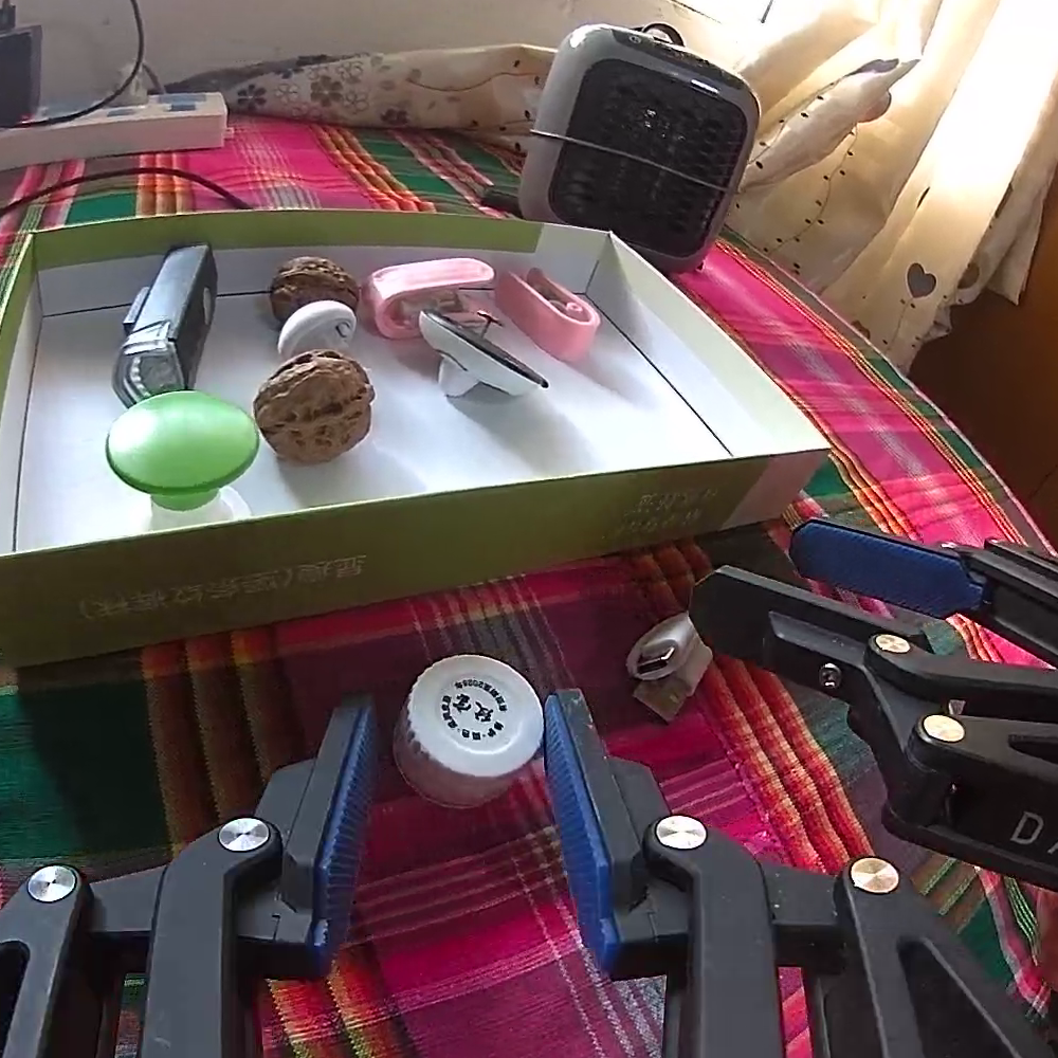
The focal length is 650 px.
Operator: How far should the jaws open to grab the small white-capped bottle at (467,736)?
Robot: 30 mm
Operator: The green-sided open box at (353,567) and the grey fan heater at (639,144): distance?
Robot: 285 mm
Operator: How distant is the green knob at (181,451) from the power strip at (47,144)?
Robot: 345 mm
